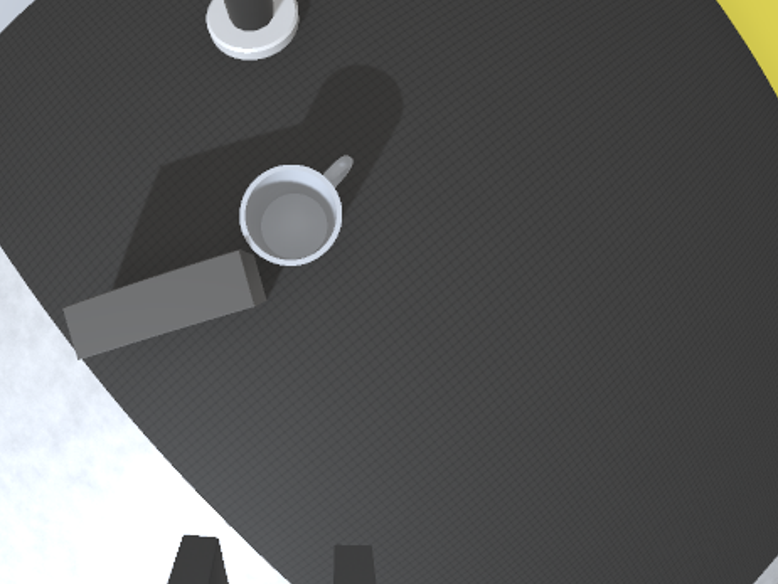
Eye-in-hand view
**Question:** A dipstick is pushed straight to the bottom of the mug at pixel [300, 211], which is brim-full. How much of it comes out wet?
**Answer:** 84 mm

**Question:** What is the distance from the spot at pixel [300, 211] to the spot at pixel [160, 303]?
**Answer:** 161 mm

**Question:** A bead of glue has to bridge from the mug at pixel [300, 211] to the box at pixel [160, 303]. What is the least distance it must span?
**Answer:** 7 mm

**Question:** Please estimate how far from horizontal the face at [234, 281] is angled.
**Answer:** 0°

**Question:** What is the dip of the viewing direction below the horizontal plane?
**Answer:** 81°

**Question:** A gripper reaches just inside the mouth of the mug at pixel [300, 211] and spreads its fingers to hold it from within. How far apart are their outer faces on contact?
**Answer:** 69 mm

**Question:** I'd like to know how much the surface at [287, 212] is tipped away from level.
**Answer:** 0°

